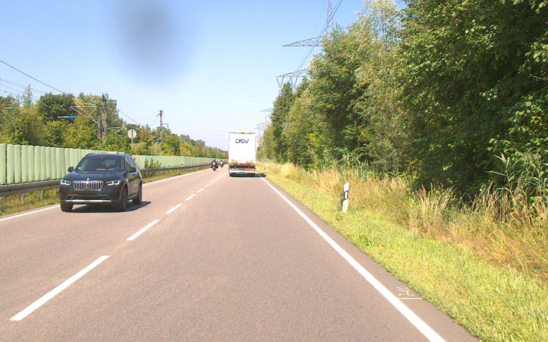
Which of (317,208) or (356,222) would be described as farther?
(317,208)

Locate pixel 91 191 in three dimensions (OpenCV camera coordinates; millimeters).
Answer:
(-5513, 585, 18772)

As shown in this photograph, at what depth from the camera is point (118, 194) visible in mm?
18745

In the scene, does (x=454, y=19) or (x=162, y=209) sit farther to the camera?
(x=162, y=209)

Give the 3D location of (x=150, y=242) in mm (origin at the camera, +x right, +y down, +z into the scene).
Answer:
(-2304, 1263, 11603)

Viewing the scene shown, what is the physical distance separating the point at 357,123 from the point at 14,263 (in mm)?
26951

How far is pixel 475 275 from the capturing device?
796 centimetres

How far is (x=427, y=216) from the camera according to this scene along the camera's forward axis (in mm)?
14002

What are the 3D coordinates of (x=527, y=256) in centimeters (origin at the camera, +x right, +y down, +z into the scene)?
(361, 117, 899)

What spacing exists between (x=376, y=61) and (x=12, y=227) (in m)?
23.4

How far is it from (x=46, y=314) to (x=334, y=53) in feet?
100

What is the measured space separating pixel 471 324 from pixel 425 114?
15917mm

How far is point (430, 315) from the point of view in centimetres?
631

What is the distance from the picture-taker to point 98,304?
6547 mm

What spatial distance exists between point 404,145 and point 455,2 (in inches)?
594

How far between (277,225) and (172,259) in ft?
17.9

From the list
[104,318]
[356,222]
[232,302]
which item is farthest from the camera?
[356,222]

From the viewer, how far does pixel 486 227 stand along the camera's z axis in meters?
11.1

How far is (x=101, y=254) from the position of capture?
32.4ft

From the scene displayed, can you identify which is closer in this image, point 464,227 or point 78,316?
point 78,316

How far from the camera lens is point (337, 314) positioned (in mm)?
6307

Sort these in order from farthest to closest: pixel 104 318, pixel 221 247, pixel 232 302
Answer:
pixel 221 247
pixel 232 302
pixel 104 318

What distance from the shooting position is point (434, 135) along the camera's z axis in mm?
17897
